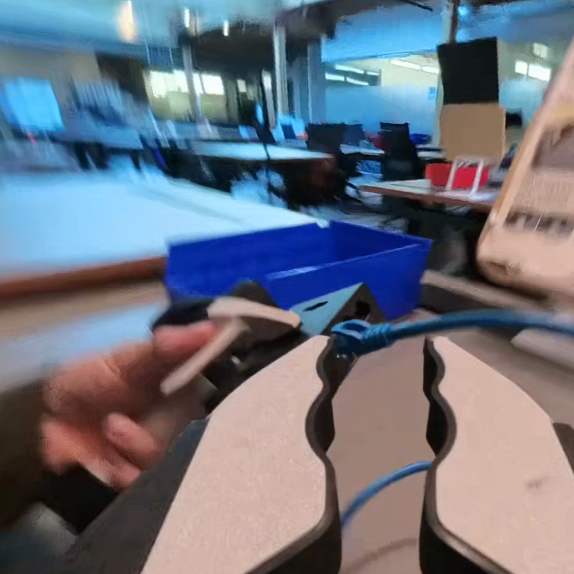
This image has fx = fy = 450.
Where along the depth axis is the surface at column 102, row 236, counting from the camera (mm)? 952mm.
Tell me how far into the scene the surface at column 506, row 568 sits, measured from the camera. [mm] 53mm.
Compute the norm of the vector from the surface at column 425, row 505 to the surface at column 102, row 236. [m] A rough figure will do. 0.96m.
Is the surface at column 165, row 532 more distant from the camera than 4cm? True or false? True.
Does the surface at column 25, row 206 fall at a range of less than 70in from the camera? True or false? True.
